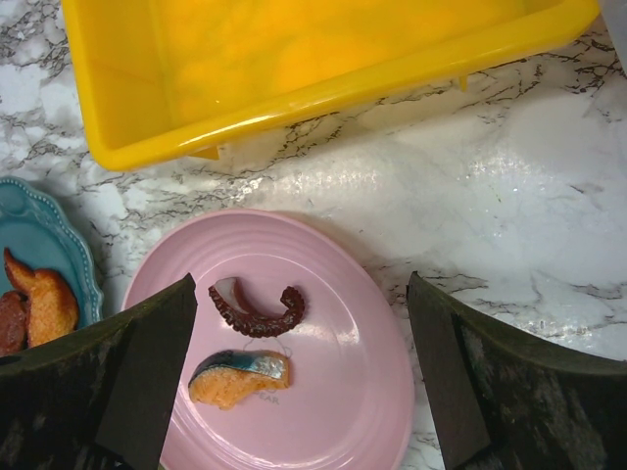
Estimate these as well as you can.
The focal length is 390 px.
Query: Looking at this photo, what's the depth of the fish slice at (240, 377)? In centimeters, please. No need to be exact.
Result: 25
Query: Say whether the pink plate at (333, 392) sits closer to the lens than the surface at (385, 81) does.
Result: no
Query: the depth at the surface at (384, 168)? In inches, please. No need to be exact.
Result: 9
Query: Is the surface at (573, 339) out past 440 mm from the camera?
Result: no
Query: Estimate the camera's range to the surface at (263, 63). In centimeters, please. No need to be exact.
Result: 24
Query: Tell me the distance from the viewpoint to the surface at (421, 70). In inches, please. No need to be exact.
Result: 6
